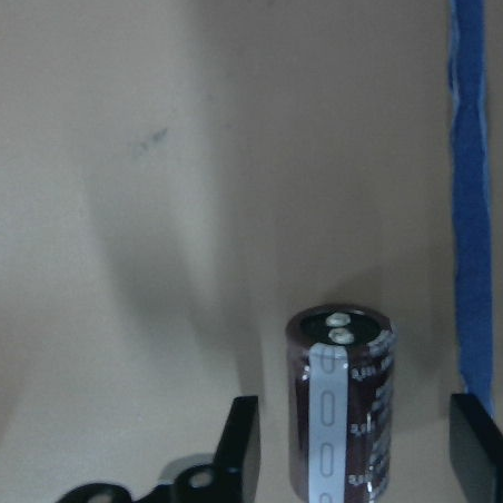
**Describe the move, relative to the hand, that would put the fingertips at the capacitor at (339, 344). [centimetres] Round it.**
1 to the left, 3 up and 2 back

